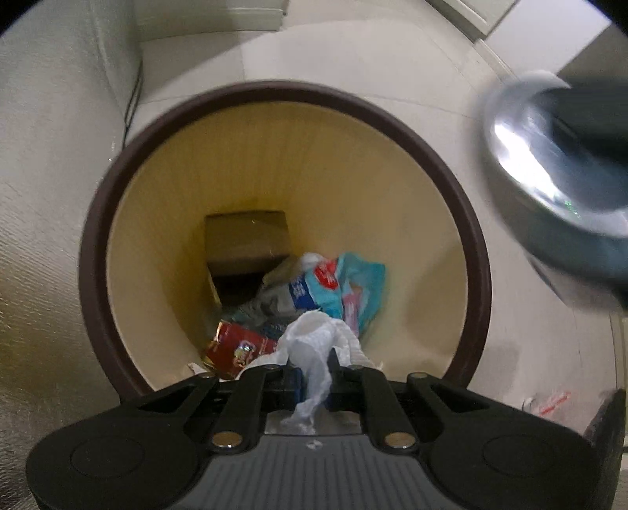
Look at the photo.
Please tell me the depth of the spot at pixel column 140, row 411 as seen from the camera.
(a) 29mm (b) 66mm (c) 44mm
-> (b)
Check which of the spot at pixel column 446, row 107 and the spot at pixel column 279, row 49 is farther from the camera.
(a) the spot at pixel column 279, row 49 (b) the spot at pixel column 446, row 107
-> (b)
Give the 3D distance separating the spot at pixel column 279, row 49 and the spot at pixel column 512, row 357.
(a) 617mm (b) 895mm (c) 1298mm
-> (b)
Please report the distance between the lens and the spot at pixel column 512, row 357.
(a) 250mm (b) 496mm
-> (b)
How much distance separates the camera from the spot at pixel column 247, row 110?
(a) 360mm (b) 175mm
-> (b)
